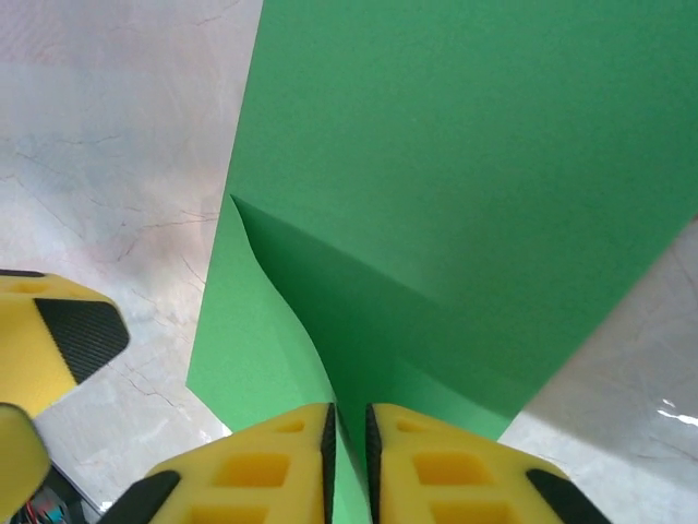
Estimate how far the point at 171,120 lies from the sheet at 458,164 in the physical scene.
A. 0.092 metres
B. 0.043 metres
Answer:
A
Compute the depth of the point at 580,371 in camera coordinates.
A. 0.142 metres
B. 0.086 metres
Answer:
B
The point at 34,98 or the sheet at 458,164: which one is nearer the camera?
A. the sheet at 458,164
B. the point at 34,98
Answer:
A
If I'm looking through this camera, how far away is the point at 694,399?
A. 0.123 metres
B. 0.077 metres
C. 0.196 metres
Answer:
B
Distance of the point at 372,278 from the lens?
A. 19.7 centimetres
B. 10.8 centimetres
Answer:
B
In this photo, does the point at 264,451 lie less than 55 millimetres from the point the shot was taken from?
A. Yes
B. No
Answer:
B
